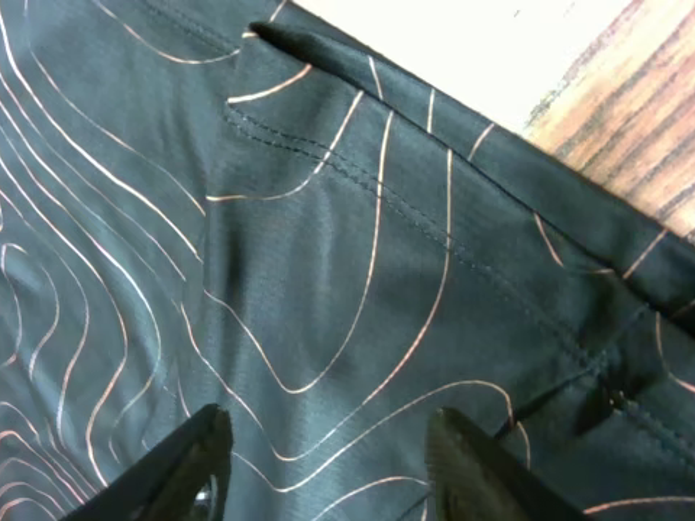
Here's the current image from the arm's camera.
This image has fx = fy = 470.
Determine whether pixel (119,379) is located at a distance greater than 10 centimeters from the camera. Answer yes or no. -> Yes.
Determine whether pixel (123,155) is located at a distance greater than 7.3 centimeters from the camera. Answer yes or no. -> Yes.
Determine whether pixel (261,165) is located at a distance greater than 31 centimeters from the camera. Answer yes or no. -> No.
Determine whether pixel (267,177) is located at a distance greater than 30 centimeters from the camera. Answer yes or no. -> No.
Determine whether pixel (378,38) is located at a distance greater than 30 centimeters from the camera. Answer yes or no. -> No.
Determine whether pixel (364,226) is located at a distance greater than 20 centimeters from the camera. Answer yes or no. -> No.
